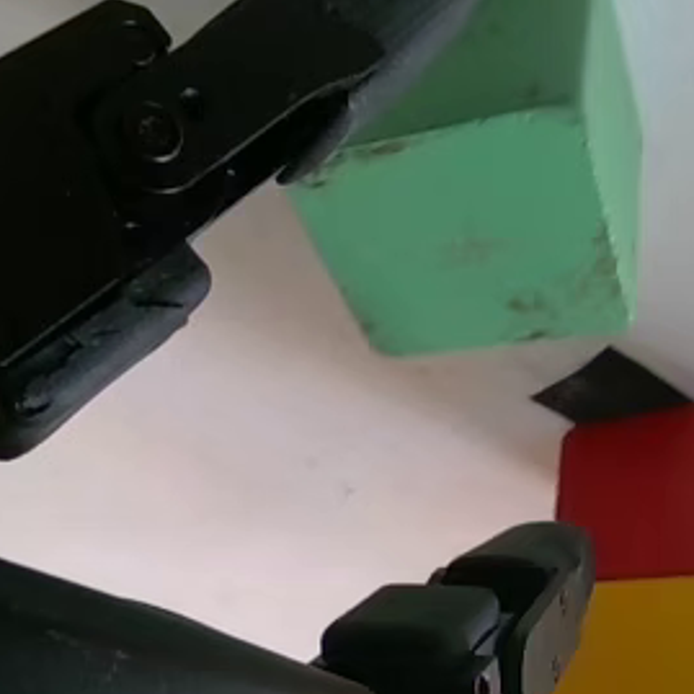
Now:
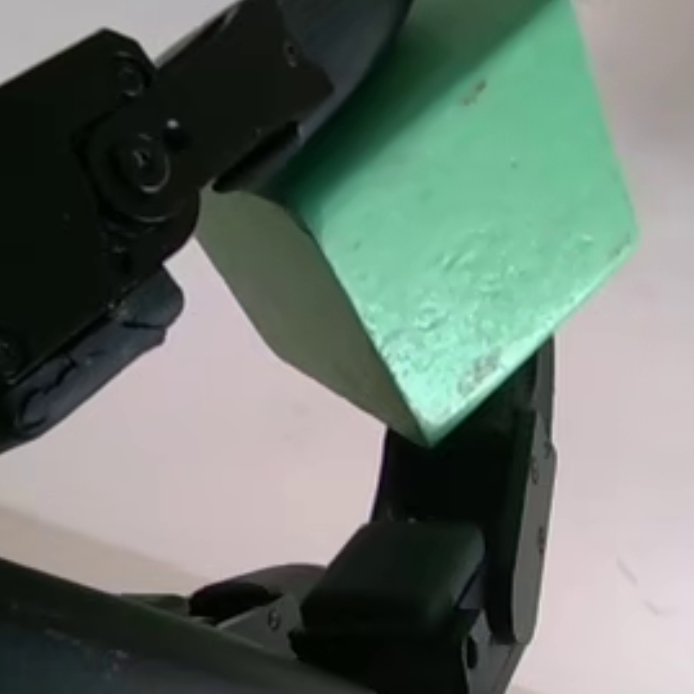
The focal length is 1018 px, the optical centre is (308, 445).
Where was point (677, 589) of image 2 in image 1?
out of view
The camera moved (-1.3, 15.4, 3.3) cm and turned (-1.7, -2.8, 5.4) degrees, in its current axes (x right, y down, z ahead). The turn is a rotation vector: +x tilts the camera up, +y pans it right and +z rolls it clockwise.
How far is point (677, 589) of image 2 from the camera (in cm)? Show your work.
In image 1: out of view, so can't triangulate
Depth ≈ 59.2 cm
